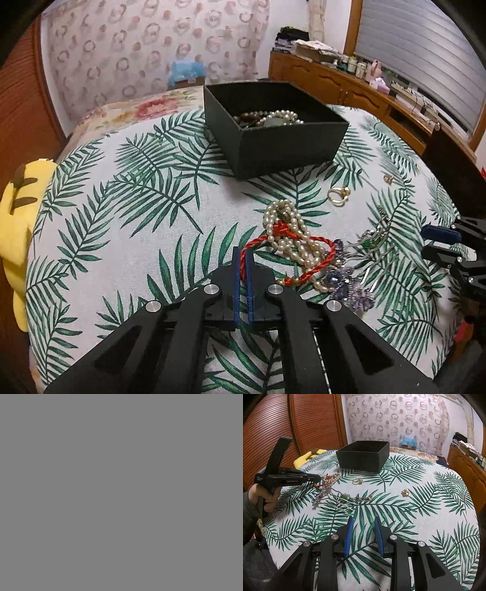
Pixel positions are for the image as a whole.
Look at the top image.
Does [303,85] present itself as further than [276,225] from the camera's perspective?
Yes

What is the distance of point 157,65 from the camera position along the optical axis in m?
1.32

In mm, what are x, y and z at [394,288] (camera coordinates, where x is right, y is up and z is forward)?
(138, -75, 116)

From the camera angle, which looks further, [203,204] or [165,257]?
[203,204]

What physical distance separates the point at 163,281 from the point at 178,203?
0.227 feet

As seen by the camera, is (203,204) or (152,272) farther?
(203,204)

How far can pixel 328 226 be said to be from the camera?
152 millimetres

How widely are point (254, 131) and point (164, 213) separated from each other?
0.10 meters

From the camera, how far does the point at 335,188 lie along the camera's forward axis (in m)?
0.18

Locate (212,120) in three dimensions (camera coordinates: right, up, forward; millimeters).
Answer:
(-36, 100, 199)

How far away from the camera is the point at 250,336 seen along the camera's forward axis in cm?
9.9

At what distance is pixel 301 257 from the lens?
13.3 centimetres

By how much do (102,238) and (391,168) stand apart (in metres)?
0.38

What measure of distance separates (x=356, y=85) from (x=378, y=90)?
179 millimetres

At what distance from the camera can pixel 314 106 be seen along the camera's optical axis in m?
0.20

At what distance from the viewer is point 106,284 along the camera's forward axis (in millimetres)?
107

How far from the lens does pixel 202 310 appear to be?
0.214ft
